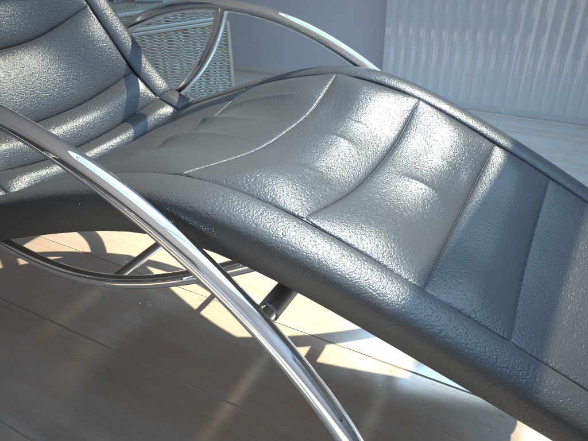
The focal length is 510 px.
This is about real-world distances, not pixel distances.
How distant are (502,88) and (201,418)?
6.63 feet

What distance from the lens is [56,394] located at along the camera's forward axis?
109 cm

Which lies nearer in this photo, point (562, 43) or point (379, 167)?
point (379, 167)

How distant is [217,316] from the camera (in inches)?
50.5

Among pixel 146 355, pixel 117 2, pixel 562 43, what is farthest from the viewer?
pixel 117 2

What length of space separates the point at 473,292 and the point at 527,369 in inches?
4.6

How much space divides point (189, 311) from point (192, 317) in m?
0.03

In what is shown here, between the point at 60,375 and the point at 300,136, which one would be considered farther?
the point at 60,375

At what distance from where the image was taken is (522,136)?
2.18 meters

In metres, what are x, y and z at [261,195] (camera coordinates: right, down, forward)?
(-0.05, -0.04, 0.71)

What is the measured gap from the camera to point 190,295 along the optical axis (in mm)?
1353

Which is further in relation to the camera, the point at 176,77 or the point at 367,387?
the point at 176,77

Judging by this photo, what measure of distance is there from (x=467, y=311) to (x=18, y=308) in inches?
45.6

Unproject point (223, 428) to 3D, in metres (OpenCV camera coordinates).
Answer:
(-0.14, 0.41, 1.01)

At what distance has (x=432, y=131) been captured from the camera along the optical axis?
3.31 feet

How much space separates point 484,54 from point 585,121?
20.9 inches

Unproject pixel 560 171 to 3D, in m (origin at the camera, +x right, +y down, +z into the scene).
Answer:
(0.54, -0.10, 1.04)

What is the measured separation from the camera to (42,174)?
1.12 meters

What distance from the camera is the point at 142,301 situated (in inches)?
52.7

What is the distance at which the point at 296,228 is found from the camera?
664mm

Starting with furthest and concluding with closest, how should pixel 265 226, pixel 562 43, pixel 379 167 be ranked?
pixel 562 43
pixel 379 167
pixel 265 226

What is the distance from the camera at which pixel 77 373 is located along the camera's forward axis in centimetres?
114

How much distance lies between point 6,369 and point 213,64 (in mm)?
1661
